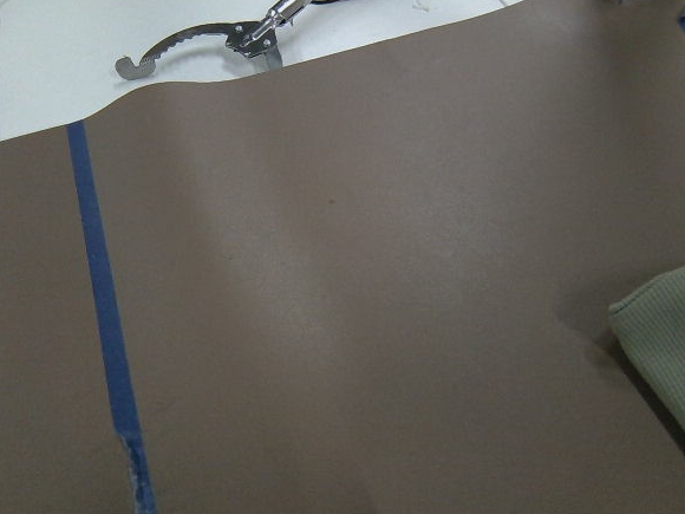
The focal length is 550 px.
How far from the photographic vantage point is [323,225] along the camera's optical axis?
11.24 inches

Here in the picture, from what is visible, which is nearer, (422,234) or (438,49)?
(422,234)

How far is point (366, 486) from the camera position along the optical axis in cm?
21.5

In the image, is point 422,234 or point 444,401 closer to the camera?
point 444,401

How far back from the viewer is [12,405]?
23.8 centimetres

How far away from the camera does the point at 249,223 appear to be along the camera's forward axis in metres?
0.29

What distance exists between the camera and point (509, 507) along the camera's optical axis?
0.21 metres

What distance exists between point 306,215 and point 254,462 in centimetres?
12.5

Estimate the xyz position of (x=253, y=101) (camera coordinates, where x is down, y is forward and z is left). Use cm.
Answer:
(-9.6, 33.9, 5.5)

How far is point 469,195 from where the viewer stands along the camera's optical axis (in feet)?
0.96

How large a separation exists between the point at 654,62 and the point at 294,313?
28.7 centimetres

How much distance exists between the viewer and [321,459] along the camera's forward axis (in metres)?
0.22

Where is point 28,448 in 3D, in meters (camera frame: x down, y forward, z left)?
(0.079, 0.228, 0.129)

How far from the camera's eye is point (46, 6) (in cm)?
58.5

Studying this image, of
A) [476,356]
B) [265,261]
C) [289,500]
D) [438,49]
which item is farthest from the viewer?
[438,49]

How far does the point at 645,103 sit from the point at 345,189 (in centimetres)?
19.4

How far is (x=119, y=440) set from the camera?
229 mm

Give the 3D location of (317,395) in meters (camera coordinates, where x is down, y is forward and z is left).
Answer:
(0.059, 0.236, 0.011)

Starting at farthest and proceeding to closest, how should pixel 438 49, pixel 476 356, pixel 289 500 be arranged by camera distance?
pixel 438 49, pixel 476 356, pixel 289 500

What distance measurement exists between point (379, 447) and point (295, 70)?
0.24 metres

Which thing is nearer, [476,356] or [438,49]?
[476,356]

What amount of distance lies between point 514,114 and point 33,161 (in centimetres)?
28.1

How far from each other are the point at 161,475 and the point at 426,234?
163 mm
